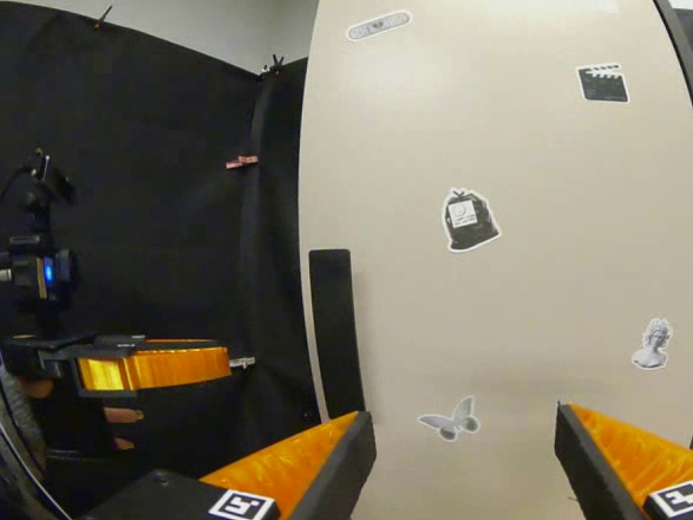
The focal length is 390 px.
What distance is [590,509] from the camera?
0.073 meters

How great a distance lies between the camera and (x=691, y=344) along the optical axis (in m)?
0.231

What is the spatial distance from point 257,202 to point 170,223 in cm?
32.6

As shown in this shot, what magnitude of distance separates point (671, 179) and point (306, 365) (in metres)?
1.201

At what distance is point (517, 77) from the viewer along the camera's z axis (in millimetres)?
301

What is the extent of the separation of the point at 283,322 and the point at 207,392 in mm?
385

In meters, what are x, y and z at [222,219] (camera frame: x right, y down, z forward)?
(-0.422, -0.145, 1.220)

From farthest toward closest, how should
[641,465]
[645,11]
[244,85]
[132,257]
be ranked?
[244,85] → [132,257] → [645,11] → [641,465]

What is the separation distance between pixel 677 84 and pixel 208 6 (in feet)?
5.540

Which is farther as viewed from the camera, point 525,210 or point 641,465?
point 525,210

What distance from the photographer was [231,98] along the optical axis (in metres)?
1.258

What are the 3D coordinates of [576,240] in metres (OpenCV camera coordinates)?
(0.203, -0.019, 0.290)

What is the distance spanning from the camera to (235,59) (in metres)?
1.315

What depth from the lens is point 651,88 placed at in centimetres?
23.8

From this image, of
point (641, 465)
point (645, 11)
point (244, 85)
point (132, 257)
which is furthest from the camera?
point (244, 85)

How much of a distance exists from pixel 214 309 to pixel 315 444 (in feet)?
3.742

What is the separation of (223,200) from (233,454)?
962 millimetres

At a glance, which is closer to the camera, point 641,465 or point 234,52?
point 641,465

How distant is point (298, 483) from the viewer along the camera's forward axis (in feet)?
0.315

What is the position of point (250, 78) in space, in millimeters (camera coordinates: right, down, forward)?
(-428, -783, 1318)

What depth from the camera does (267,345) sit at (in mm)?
1281

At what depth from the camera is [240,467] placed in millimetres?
103

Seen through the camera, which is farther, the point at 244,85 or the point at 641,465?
the point at 244,85
